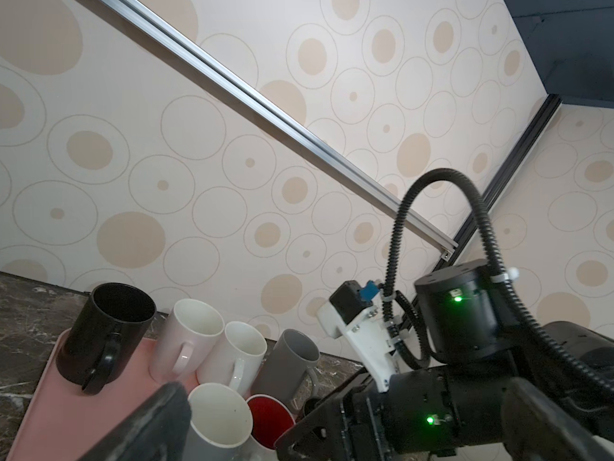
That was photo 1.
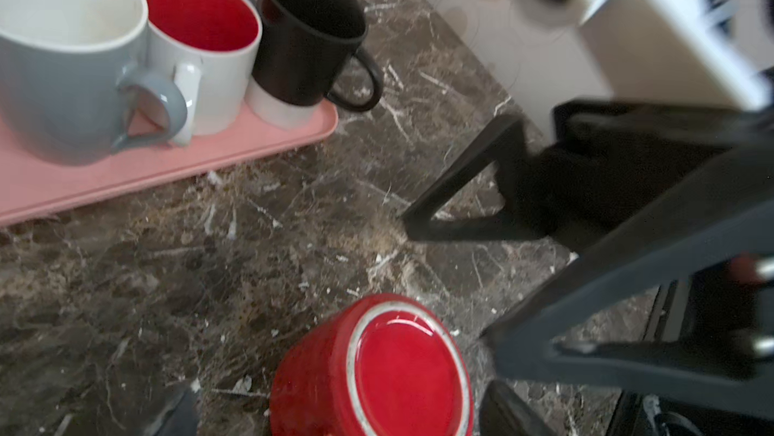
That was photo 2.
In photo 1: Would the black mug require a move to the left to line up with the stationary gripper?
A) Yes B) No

B

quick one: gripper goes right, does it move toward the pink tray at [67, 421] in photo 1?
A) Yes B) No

B

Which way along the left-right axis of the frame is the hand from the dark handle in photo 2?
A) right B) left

B

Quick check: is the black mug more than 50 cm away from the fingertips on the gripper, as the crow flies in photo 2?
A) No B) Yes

A

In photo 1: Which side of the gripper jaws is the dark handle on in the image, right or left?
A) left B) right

A

